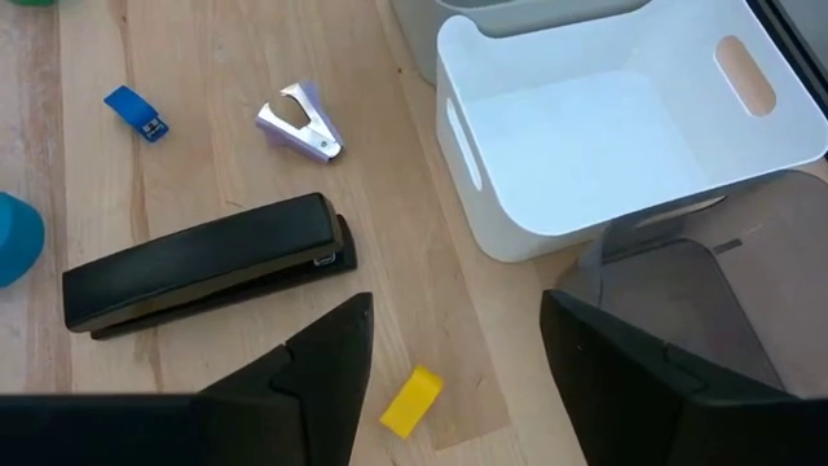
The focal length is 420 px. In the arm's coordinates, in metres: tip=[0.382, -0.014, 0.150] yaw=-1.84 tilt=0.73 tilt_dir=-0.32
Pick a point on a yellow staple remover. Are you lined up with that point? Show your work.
Yellow staple remover: pixel (413, 398)
Spot straight below the gripper: (422, 355)
Error right in the image ≈ -0.006 m
Error up in the image ≈ -0.023 m
Image right, in the arm's axes = (cos(yaw), sin(yaw)) = (cos(-1.84), sin(-1.84)) = (-0.266, -0.964)
Image up, in the arm's axes = (-sin(yaw), cos(yaw)) = (0.964, -0.266)
Move = error right * image right + error up * image up = -0.006 * (-0.266, -0.964) + (-0.023) * (0.964, -0.266) = (-0.021, 0.012) m
Goal = tip + move = (0.382, -0.014) + (-0.021, 0.012) = (0.361, -0.002) m
Length of the move = sqrt((-0.021)^2 + 0.012^2) = 0.024 m
Lined up (within 0.02 m)? 0.024 >= 0.02, so no
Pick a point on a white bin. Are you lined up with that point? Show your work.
White bin: pixel (608, 117)
Spot straight below the gripper: (422, 355)
Error right in the image ≈ 0.143 m
Error up in the image ≈ 0.174 m
Image right, in the arm's axes = (cos(yaw), sin(yaw)) = (cos(-1.84), sin(-1.84)) = (-0.266, -0.964)
Image up, in the arm's axes = (-sin(yaw), cos(yaw)) = (0.964, -0.266)
Move = error right * image right + error up * image up = 0.143 * (-0.266, -0.964) + 0.174 * (0.964, -0.266) = (0.130, -0.184) m
Goal = tip + move = (0.382, -0.014) + (0.130, -0.184) = (0.512, -0.198) m
Length of the move = sqrt(0.130^2 + (-0.184)^2) = 0.225 m
Lined up (within 0.02 m)? 0.225 >= 0.02, so no
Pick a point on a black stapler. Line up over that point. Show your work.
Black stapler: pixel (207, 280)
Spot straight below the gripper: (422, 355)
Error right in the image ≈ -0.111 m
Error up in the image ≈ 0.031 m
Image right, in the arm's axes = (cos(yaw), sin(yaw)) = (cos(-1.84), sin(-1.84)) = (-0.266, -0.964)
Image up, in the arm's axes = (-sin(yaw), cos(yaw)) = (0.964, -0.266)
Move = error right * image right + error up * image up = -0.111 * (-0.266, -0.964) + 0.031 * (0.964, -0.266) = (0.059, 0.099) m
Goal = tip + move = (0.382, -0.014) + (0.059, 0.099) = (0.441, 0.085) m
Length of the move = sqrt(0.059^2 + 0.099^2) = 0.115 m
Lined up before moving (within 0.02 m)? 0.115 >= 0.02, so no
